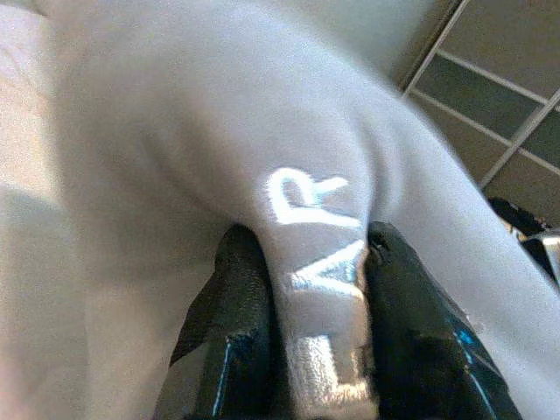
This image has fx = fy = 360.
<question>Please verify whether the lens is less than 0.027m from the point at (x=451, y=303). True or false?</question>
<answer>False.</answer>
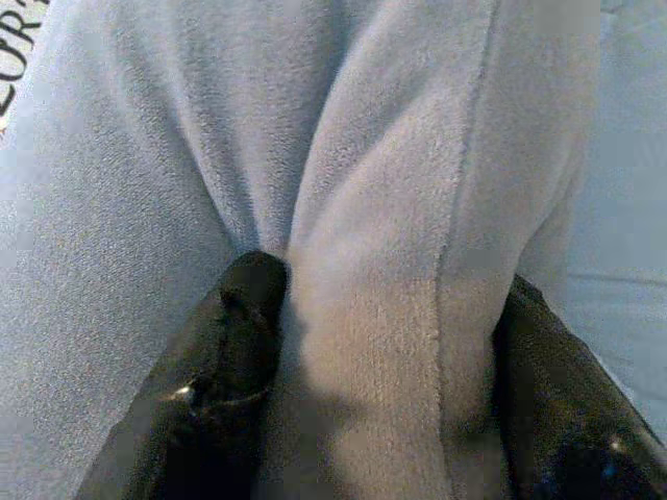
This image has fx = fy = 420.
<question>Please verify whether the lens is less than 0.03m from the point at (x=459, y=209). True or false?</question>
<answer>False.</answer>
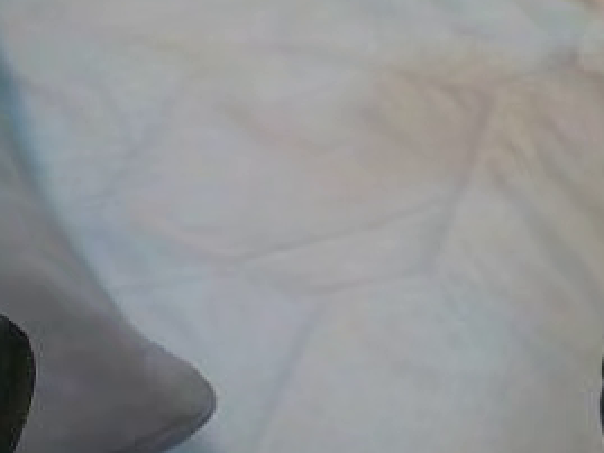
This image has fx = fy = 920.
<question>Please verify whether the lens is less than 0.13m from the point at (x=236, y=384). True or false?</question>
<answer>False.</answer>
